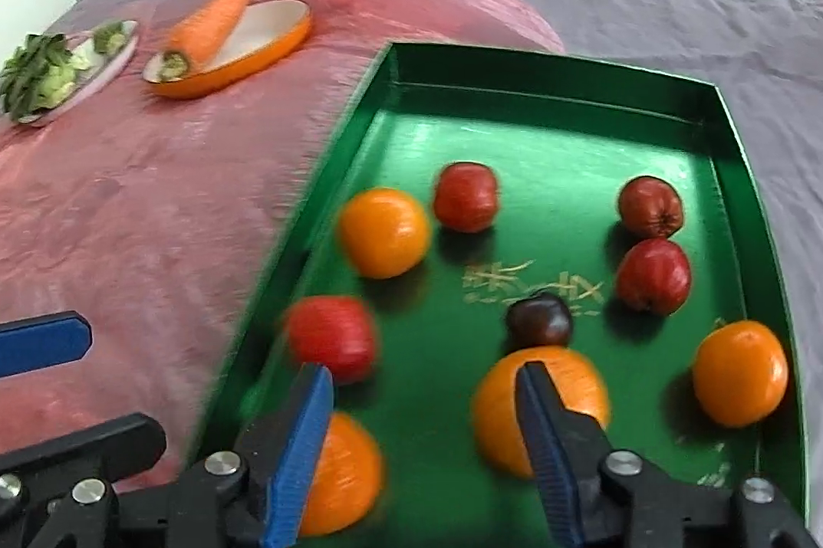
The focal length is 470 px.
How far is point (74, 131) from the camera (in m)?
0.348
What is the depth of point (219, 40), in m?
0.380
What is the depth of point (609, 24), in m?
0.359
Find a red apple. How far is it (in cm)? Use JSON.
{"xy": [331, 339], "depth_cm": 16.5}
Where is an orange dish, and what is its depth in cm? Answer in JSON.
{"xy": [253, 55], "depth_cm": 34.1}
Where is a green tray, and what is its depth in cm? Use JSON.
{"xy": [560, 63], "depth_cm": 26.7}
